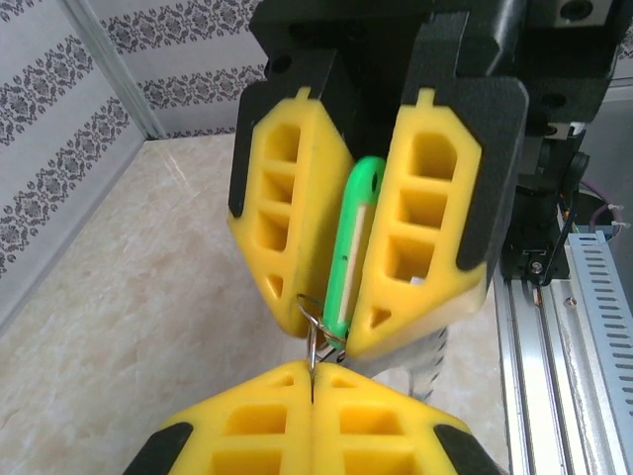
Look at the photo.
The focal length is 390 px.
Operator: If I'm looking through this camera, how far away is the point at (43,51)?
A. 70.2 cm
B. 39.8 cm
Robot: A
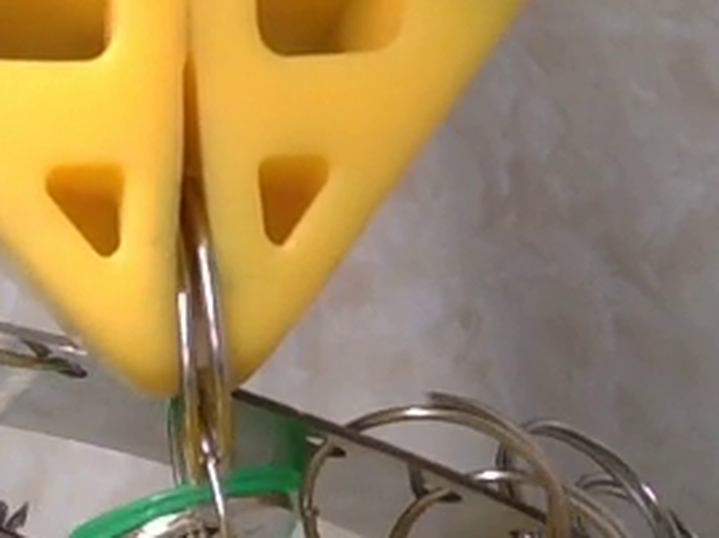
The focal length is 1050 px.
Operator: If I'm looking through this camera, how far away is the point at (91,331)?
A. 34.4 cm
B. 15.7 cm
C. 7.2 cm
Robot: C
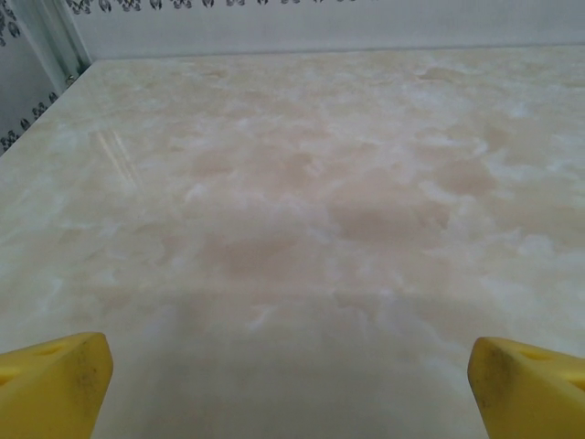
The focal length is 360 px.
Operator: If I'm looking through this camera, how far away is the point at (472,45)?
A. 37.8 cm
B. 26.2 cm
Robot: A
